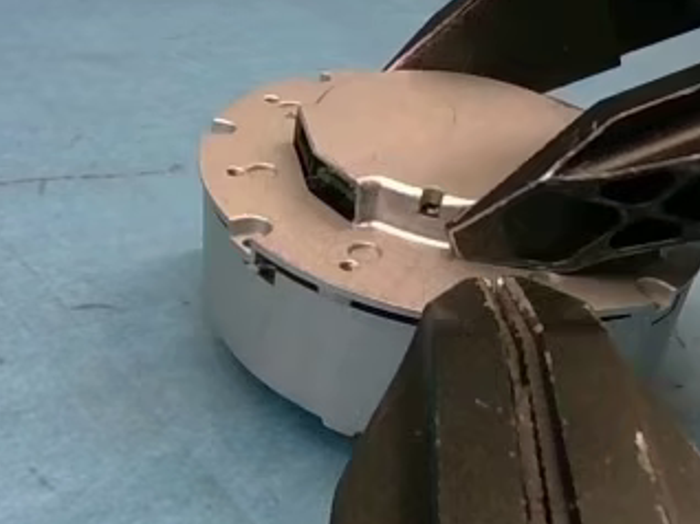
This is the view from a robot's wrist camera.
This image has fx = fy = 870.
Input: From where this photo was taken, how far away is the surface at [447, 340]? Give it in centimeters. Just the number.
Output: 7.9
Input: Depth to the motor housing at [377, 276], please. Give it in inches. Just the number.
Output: 5.2
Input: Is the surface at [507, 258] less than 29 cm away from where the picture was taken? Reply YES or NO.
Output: YES.
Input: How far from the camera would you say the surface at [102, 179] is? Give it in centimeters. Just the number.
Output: 22.5
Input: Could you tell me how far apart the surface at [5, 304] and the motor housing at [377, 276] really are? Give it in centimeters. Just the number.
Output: 8.4
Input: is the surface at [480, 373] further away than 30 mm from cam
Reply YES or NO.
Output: YES.
